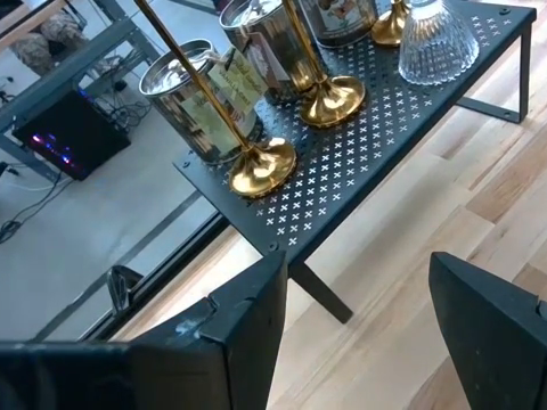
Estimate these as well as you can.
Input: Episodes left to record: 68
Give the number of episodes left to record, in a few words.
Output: 68 episodes
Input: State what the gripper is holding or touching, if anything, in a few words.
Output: Nothing
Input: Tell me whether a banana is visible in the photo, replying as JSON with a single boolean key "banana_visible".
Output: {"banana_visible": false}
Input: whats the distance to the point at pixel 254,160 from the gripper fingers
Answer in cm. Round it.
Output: Approximately 24 centimeters.
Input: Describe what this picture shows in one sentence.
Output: A robot gripper's dark jaws are open in front of a dark perforated metal shelf holding brass stands, shiny metal cans and a ribbed clear glass piece, above a light wood-look floor.
